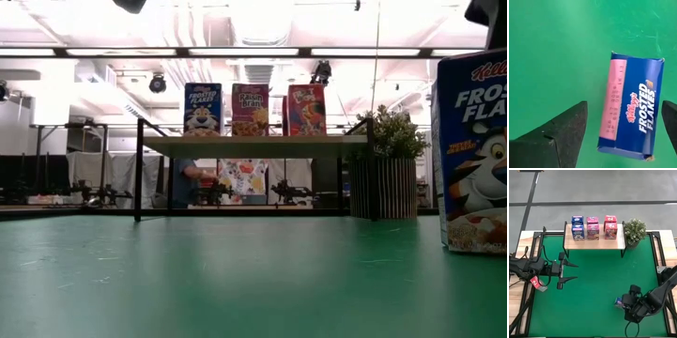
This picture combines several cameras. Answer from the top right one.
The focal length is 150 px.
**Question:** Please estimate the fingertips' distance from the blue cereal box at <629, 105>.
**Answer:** Roughly 0.7 centimeters

